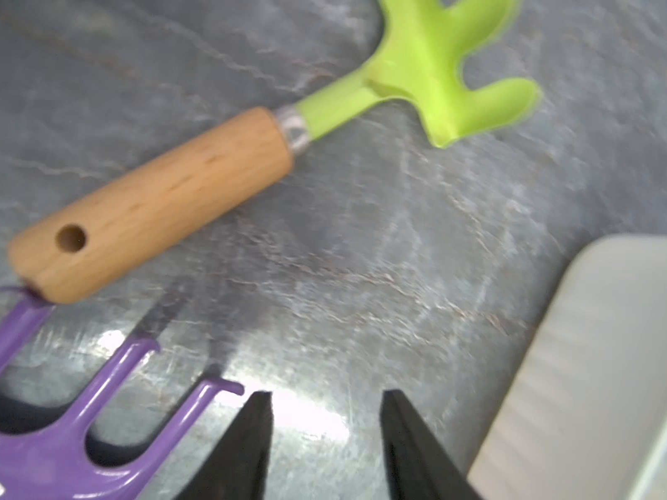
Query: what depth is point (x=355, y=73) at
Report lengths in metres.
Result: 0.103 metres
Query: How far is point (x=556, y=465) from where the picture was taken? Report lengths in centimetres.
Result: 14.1 centimetres
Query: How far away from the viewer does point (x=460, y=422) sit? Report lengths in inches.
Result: 6.8 inches
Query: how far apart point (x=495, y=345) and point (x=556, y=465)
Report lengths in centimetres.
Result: 5.5 centimetres
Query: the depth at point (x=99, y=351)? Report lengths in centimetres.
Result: 10.0 centimetres
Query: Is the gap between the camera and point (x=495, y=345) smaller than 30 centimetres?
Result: yes
